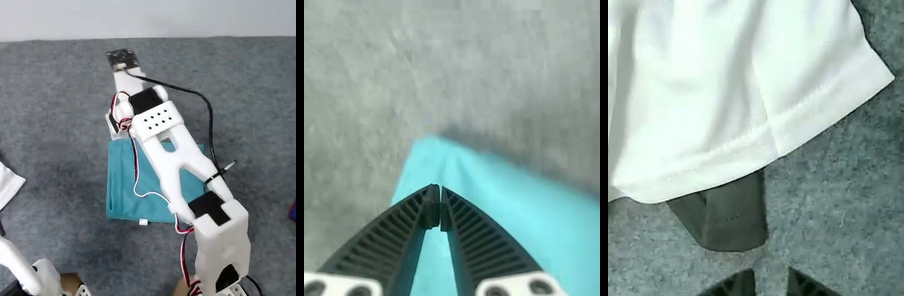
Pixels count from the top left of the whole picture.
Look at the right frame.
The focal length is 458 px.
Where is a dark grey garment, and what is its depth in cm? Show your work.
Position in the image: (725, 217)
Opposite edges: (714, 187), (736, 252)
Span in pixels = √((736 − 714)² + (252 − 187)²) = 69 px
True span ≈ 3.5 cm
Depth = focal length × true span ÷ span in pixels = 458 × 3.5 ÷ 69 = 23.2 cm
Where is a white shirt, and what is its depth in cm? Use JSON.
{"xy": [610, 83], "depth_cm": 18.5}
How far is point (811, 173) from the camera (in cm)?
22.9
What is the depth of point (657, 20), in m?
0.181
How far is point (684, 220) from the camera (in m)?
0.233
